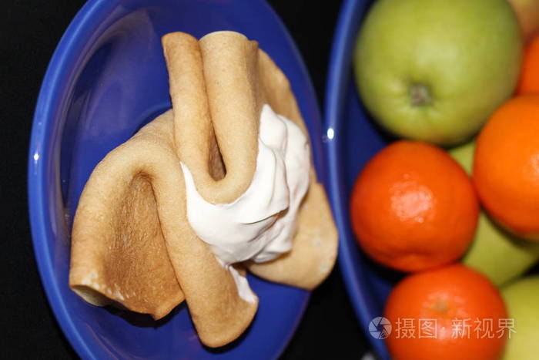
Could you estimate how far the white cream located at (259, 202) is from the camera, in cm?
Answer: About 41.3cm.
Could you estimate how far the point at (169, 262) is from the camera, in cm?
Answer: About 42.3cm.
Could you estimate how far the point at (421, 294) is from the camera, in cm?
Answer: About 48.4cm.
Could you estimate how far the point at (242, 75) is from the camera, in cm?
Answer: About 42.3cm.
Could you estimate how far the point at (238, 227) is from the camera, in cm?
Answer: About 41.3cm.
